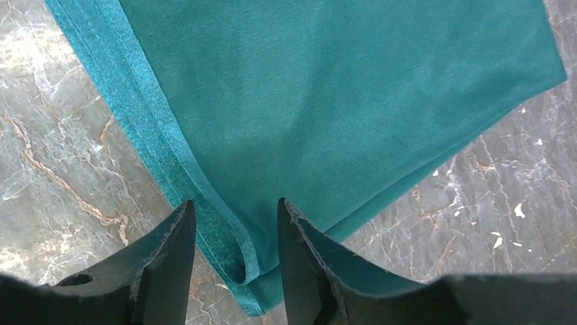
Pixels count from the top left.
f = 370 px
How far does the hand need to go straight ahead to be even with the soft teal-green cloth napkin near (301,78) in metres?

about 0.068 metres

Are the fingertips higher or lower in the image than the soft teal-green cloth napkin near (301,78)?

lower

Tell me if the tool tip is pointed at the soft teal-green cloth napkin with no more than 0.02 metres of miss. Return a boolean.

false

